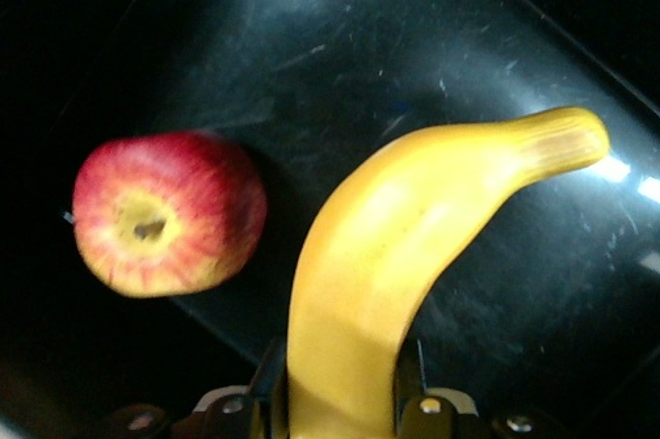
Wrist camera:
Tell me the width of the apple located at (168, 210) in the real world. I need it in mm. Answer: Around 71 mm.
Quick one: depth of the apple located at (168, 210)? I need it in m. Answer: Around 0.182 m.
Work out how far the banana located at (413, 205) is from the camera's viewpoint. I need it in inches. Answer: Around 5.1 in.
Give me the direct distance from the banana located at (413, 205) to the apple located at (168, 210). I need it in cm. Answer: Around 9.9 cm.
